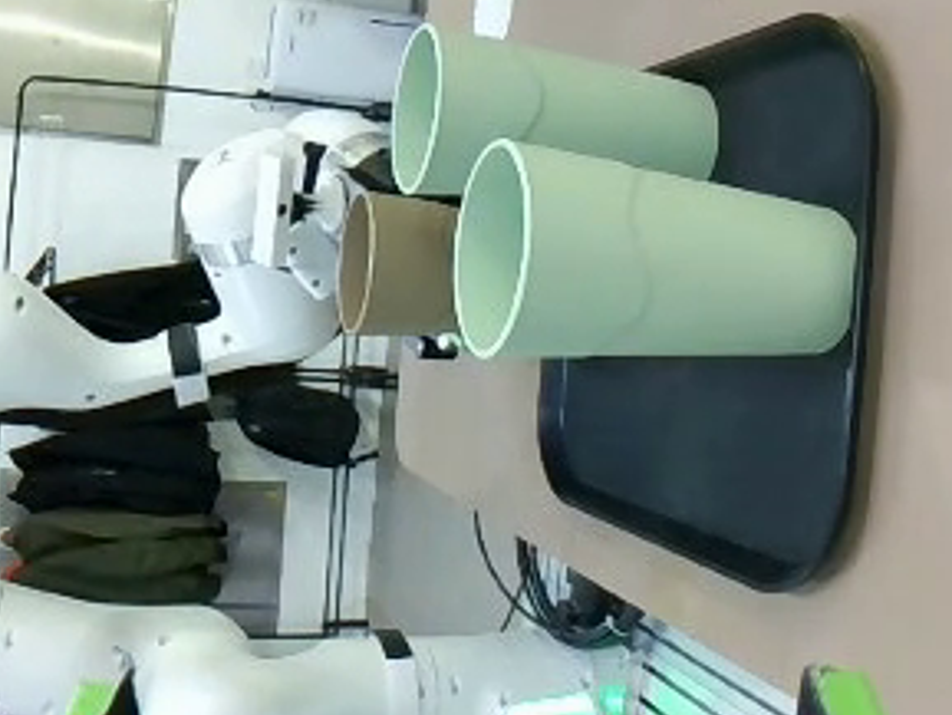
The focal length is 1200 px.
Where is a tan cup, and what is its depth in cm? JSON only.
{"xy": [403, 238], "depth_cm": 68.8}
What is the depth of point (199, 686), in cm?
92.6
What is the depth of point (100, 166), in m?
4.124
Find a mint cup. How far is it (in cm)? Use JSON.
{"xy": [469, 90], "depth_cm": 55.5}
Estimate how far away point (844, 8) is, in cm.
50.8
